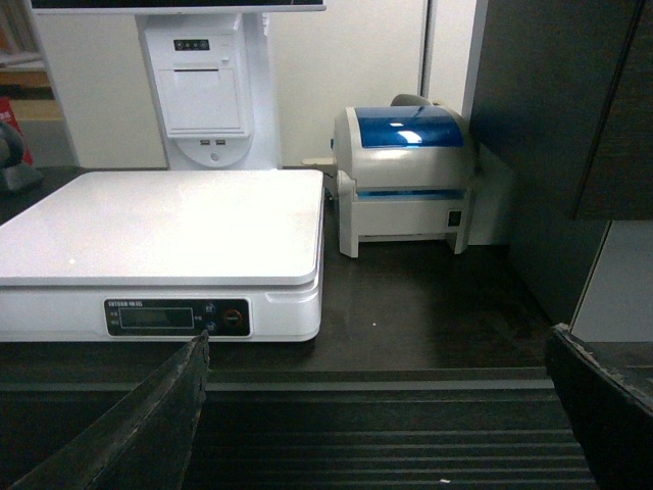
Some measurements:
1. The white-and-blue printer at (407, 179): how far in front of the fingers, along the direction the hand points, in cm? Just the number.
40.4
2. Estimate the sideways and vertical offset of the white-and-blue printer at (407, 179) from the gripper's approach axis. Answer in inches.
right by 2.9 and down by 4.1
